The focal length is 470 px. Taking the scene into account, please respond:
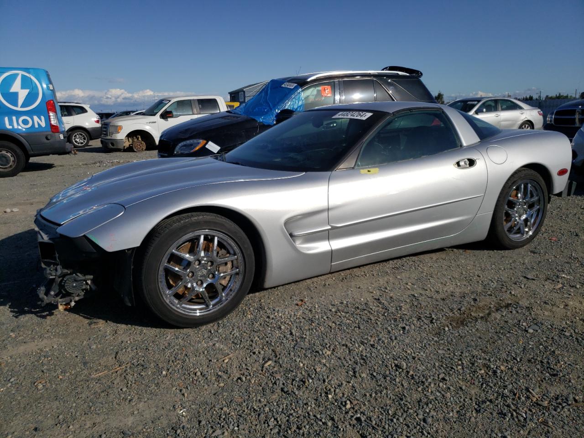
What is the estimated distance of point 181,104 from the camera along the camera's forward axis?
577 inches

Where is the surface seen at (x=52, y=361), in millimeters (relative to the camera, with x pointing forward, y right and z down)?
(2641, -1341, 799)

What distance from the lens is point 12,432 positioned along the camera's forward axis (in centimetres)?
208

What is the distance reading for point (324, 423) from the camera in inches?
83.1

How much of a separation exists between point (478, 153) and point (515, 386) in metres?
2.18

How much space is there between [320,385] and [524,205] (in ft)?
9.60

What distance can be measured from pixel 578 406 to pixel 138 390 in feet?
6.96

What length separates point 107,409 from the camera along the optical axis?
224cm

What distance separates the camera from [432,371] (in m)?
2.49

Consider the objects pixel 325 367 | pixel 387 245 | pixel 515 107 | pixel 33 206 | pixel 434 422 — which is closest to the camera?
pixel 434 422

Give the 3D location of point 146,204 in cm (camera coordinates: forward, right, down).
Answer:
(288, -89, -9)

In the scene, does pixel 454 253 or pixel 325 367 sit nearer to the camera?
pixel 325 367

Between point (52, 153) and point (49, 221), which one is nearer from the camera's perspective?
point (49, 221)

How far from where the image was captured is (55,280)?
9.16ft

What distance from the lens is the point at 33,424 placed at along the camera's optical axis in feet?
6.99

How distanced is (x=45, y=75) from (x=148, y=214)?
901cm

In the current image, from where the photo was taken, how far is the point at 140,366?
8.49 feet

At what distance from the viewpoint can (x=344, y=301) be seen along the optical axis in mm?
3334

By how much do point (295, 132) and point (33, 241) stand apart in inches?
114

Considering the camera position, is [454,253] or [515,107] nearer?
[454,253]

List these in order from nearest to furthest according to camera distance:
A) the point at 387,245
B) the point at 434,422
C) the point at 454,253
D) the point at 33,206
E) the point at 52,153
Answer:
the point at 434,422, the point at 387,245, the point at 454,253, the point at 33,206, the point at 52,153

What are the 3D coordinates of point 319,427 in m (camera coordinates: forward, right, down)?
(2.09, 0.12, 0.92)

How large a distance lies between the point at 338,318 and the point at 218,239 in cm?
93
